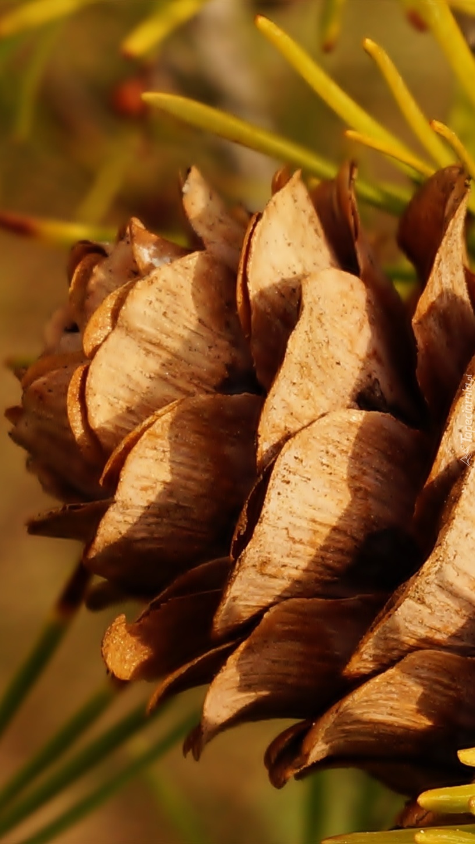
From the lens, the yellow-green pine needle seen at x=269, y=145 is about 8 centimeters away.
